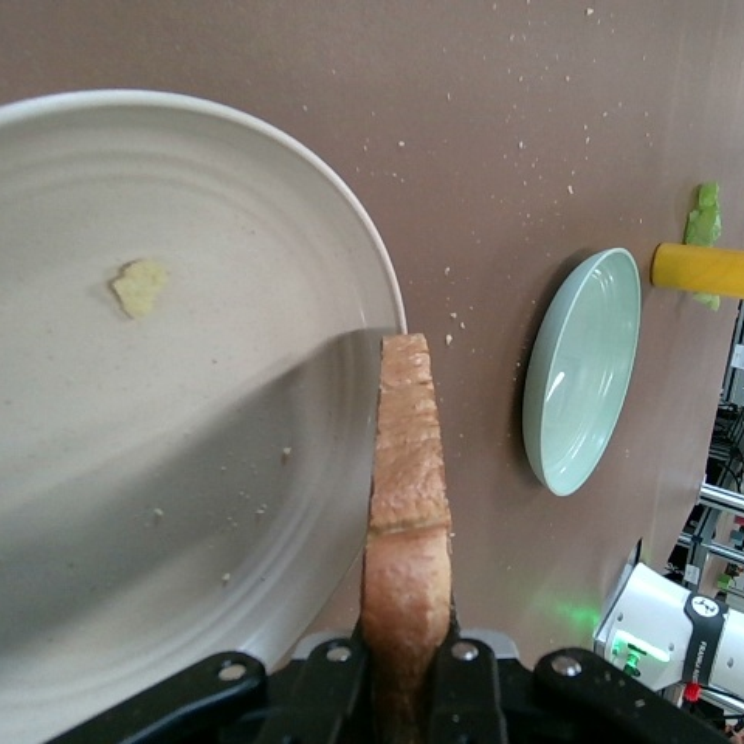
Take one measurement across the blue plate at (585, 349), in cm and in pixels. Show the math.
Real span ~ 19.1 cm
Edges: (550, 488), (609, 250)
Span in the image = sqrt((609 - 550)**2 + (488 - 250)**2) = 245 px
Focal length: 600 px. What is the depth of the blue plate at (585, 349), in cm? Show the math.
Distance from the camera = focal length * real span / span in the image = 600 * 19.1 / 245 = 46.8 cm
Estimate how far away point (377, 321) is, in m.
0.251
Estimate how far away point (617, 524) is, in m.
0.801
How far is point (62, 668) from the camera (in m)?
0.172
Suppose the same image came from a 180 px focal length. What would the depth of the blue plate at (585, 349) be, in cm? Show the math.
Distance from the camera = focal length * real span / span in the image = 180 * 19.1 / 245 = 14.0 cm
